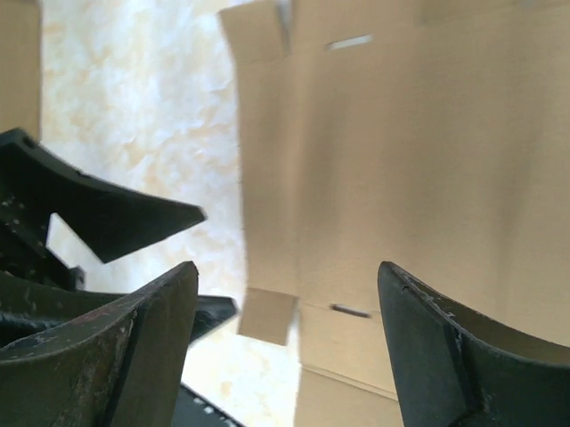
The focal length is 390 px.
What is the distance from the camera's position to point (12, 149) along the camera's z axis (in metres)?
0.207

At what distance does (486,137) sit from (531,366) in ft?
0.563

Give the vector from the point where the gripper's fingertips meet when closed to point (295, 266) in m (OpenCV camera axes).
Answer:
(0.007, 0.019, 0.145)

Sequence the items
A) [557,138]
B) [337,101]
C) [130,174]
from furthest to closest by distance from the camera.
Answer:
[130,174] → [337,101] → [557,138]

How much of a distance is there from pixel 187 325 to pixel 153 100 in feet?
0.969

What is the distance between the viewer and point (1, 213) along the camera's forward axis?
7.46 inches

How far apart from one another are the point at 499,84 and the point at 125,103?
0.350 metres

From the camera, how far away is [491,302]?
0.209m

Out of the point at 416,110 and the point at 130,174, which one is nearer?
the point at 416,110

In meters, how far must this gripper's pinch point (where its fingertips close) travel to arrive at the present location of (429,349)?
0.067

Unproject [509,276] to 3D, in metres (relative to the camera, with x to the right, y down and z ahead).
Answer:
(0.121, 0.034, 0.201)

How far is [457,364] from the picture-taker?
0.253 ft

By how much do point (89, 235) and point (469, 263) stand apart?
23.4cm

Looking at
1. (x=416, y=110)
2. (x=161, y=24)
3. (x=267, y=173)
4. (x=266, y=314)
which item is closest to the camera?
(x=416, y=110)

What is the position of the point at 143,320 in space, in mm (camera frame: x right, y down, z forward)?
(-34, 26, 95)

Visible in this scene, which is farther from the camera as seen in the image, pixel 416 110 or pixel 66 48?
pixel 66 48

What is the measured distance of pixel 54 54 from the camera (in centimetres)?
48.3

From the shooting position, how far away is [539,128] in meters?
0.182

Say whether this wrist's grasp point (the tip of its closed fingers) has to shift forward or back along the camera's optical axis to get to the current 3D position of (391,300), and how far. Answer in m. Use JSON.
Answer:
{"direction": "back", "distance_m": 0.021}

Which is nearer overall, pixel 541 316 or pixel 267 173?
pixel 541 316

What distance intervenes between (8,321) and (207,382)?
11.31 inches

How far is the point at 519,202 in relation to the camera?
19.2cm

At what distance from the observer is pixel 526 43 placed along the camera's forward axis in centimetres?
18.0

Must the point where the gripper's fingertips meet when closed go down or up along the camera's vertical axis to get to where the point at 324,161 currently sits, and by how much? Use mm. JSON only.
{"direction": "up", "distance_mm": 57}

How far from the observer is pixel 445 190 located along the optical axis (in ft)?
0.705

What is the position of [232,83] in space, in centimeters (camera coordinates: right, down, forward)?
(-4.1, -10.3, 30.5)

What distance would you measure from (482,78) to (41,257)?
24.8cm
